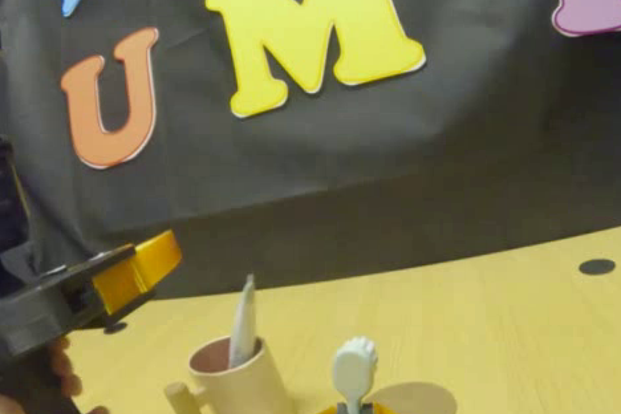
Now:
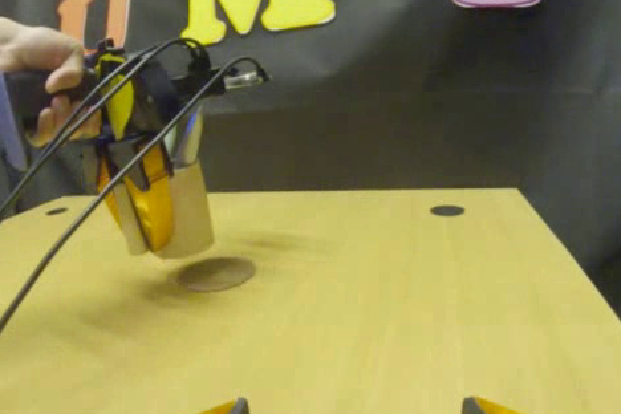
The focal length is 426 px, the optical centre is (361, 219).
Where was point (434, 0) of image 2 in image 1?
[538, 31]
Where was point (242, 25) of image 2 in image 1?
[309, 83]
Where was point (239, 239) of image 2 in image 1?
[396, 356]
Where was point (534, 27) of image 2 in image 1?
out of view
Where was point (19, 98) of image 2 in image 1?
moved
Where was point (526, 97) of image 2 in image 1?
out of view
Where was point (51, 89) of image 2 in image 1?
moved
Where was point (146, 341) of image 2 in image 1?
out of view
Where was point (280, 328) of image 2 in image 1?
out of view
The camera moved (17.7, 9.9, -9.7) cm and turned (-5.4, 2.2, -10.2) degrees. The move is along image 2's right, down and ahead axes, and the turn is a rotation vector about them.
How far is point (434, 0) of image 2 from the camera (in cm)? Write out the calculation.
Same point in image 1: (538, 31)
Lens distortion: too large to triangulate
Depth by eye ≈ 62.9 cm
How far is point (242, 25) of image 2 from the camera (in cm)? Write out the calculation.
Same point in image 1: (309, 83)
Lens distortion: too large to triangulate
Depth by eye ≈ 72.9 cm
